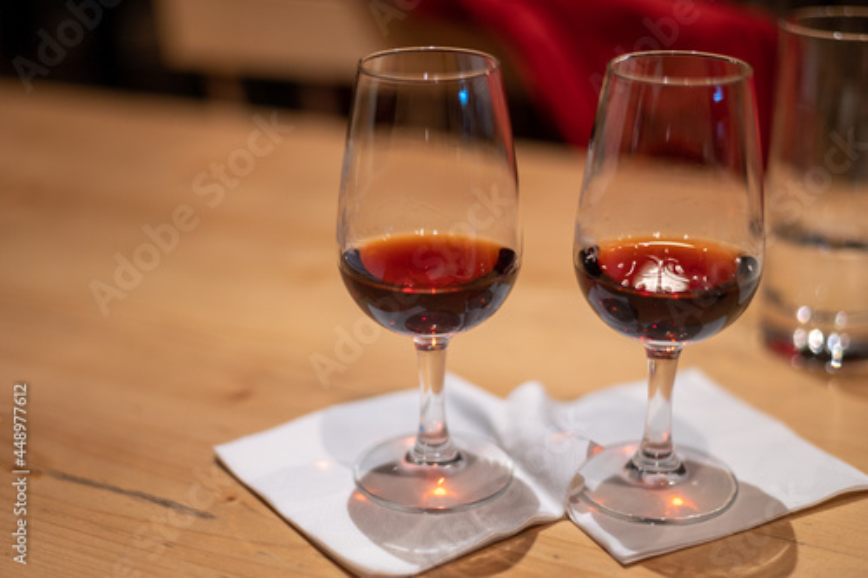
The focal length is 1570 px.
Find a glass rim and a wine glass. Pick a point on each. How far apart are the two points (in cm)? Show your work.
Glass rim: at (424, 75), depth ≈ 53.7 cm
Wine glass: at (667, 257), depth ≈ 53.8 cm
Offset across the image ≈ 10.4 cm
Depth offset = 53.8 − 53.7 = 0.1 cm
Total distance = √(offset across the image² + depth offset²) = √(10.4² + 0.1²) = 10.4 cm
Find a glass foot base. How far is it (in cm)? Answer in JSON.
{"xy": [653, 488], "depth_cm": 54.9}
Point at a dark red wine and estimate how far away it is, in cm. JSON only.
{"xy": [667, 287], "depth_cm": 52.8}
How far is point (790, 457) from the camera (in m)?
0.57
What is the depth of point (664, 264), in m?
0.54
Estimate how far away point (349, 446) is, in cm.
58.8
